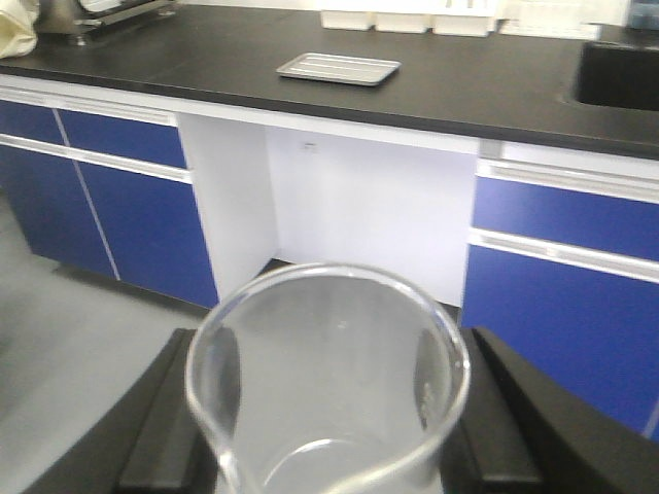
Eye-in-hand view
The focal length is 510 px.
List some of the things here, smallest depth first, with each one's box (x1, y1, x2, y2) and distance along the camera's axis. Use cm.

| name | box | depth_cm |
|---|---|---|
| blue cabinet | [473, 177, 659, 261] | 85.0 |
| blue cabinet | [461, 246, 659, 432] | 98.0 |
| silver metal tray | [277, 52, 401, 86] | 110.3 |
| blue cabinet | [59, 110, 186, 168] | 123.0 |
| beige cloth | [0, 0, 37, 58] | 129.2 |
| white container | [375, 12, 430, 33] | 133.6 |
| blue cabinet | [0, 100, 64, 144] | 140.0 |
| blue cabinet | [80, 163, 218, 307] | 140.2 |
| blue cabinet | [0, 146, 114, 277] | 154.9 |

